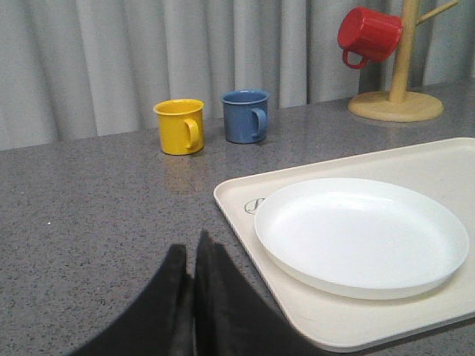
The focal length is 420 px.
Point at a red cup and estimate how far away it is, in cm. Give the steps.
Location: (369, 32)
Edge pixels: (338, 32), (394, 47)
Size in the image = sqrt((394 - 338)^2 + (47 - 32)^2) = 58 px
Actual size ≈ 9.0 cm
Distance = focal length * actual size / size in the image = 420 * 9.0 / 58 = 65.2 cm
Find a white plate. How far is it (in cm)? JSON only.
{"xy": [364, 239], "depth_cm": 40.5}
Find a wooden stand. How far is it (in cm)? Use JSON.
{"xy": [397, 105], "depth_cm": 73.3}
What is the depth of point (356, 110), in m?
0.75
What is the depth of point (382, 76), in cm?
85.0
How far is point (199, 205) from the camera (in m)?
0.50
